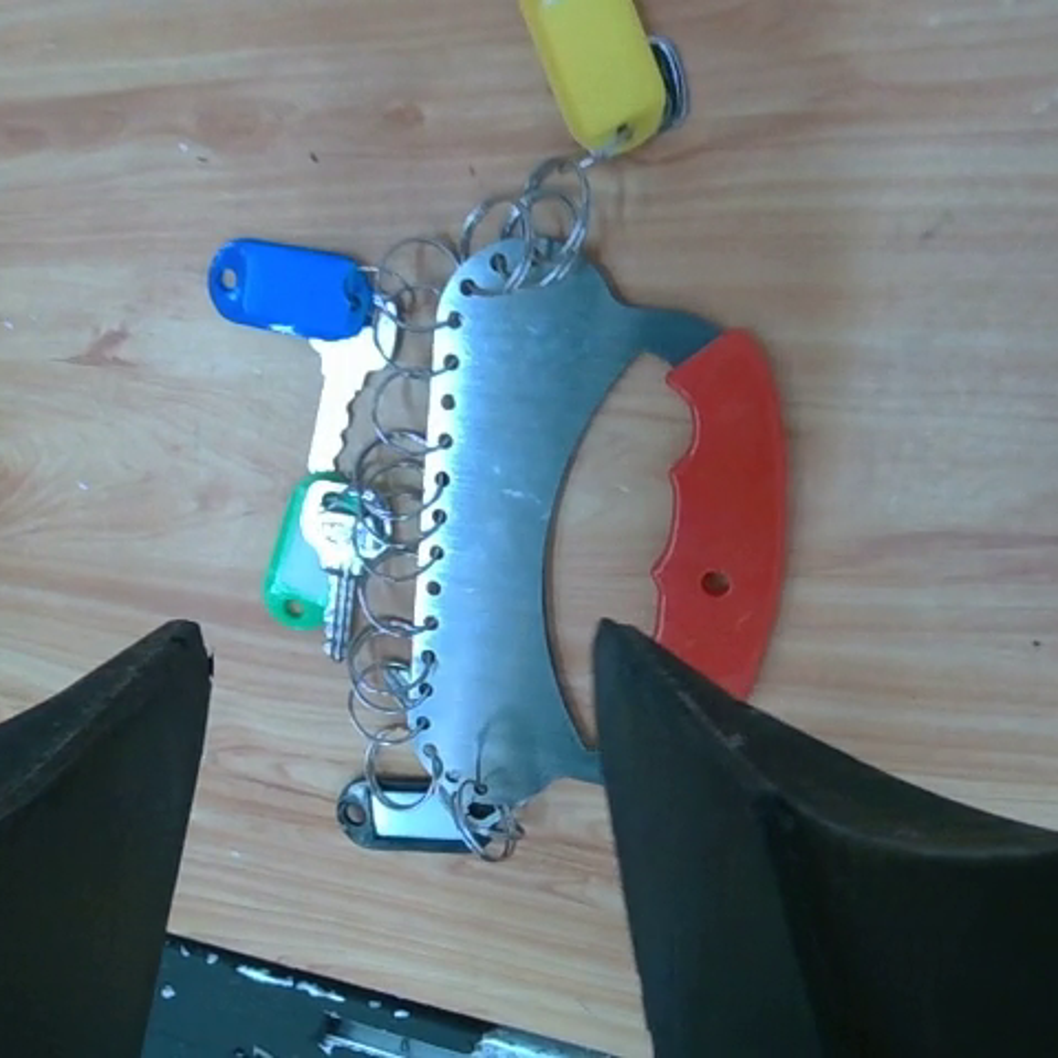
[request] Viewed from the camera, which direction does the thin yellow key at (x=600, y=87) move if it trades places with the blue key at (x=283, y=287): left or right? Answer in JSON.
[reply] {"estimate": "left"}
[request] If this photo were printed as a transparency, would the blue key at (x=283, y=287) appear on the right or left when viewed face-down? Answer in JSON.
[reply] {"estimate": "right"}
